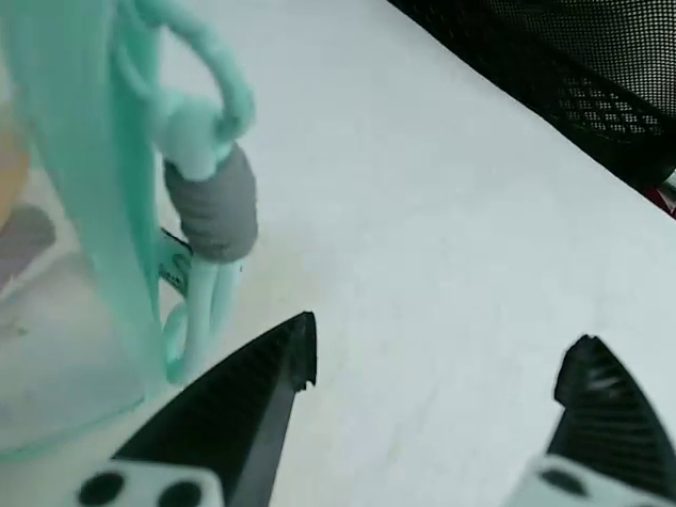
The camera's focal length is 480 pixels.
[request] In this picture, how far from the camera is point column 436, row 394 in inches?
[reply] 9.1 inches
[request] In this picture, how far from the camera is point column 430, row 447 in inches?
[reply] 8.6 inches
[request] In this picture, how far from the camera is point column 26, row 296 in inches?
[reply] 7.9 inches
